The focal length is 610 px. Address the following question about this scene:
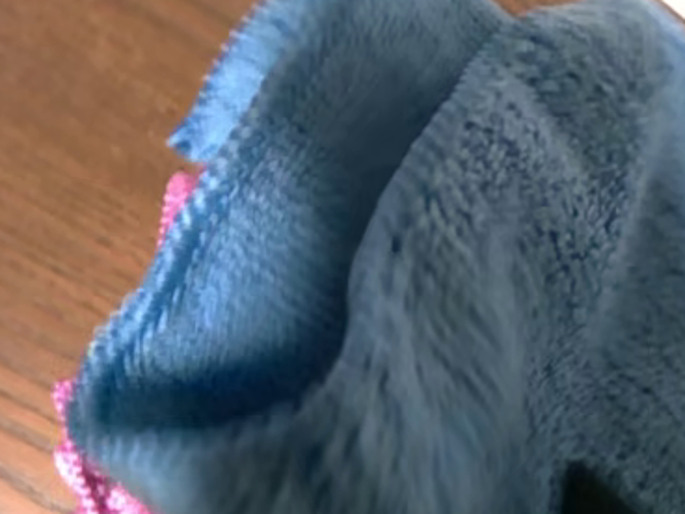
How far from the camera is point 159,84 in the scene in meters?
0.211

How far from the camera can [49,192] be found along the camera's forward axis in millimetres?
197

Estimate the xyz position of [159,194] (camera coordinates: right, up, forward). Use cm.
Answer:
(-5.8, 2.0, 20.3)

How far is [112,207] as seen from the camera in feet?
0.654

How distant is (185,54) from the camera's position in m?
0.215

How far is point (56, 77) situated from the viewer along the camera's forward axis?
8.06 inches

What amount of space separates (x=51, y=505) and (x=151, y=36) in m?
0.150

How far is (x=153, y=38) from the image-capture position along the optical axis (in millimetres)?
214

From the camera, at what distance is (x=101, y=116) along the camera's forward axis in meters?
0.205

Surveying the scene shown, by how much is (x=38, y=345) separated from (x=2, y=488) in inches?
1.59

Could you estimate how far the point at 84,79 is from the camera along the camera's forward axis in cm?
20.6

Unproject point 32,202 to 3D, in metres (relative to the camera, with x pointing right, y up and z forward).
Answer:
(-0.093, 0.016, 0.195)

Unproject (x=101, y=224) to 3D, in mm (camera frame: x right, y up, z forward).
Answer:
(-74, 10, 198)

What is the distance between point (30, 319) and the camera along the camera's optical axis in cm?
18.8

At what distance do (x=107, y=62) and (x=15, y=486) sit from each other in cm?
13.3
